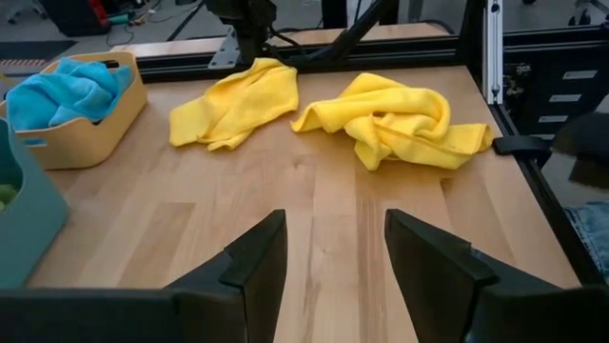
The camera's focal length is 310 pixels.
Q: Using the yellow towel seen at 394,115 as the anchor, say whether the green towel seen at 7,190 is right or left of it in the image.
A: Left
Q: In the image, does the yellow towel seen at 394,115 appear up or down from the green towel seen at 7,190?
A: Up
